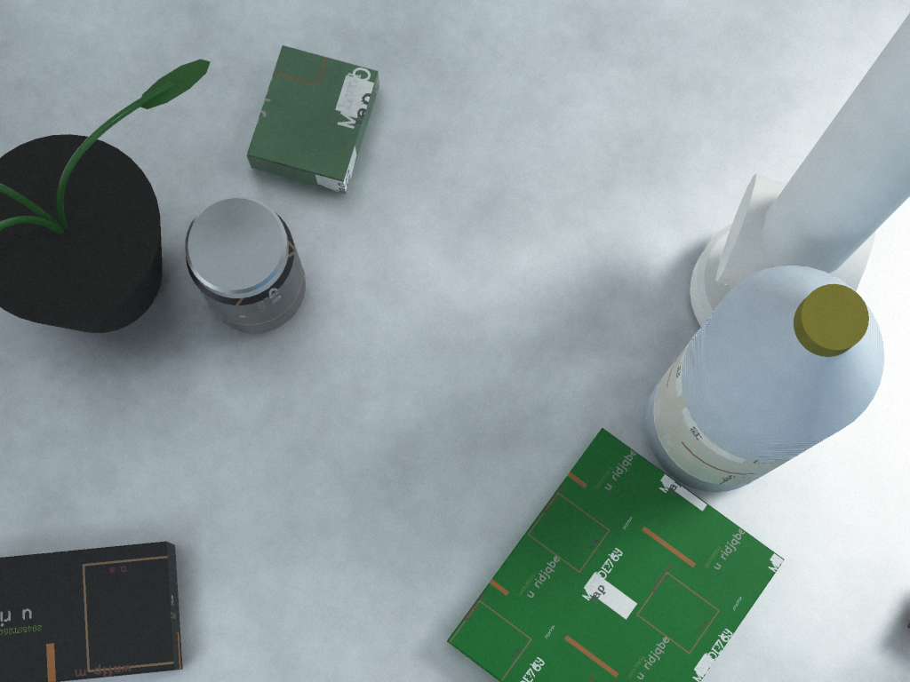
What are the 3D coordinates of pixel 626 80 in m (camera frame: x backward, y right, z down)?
(-1.034, 0.115, -0.175)

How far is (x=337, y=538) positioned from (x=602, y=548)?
16.6cm

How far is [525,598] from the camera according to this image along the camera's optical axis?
93.6cm

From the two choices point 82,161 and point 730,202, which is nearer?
point 82,161

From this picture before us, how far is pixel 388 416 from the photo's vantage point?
98.6 cm

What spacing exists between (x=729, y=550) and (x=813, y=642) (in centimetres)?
8.3

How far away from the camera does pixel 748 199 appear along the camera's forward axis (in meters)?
0.878

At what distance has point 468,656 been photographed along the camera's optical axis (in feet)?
3.049

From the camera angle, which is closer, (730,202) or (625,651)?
(625,651)

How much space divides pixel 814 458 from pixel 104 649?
1.498 feet

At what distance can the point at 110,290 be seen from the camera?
0.894m

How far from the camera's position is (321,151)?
3.257ft

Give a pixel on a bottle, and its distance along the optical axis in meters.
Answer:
(765, 378), 0.726 meters

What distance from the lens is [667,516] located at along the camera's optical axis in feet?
3.107

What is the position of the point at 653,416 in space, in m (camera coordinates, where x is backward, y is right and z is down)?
(-0.948, 0.122, 0.046)

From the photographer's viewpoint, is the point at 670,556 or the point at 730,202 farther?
the point at 730,202

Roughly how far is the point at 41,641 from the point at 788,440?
464 millimetres

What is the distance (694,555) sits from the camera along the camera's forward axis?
3.092 feet
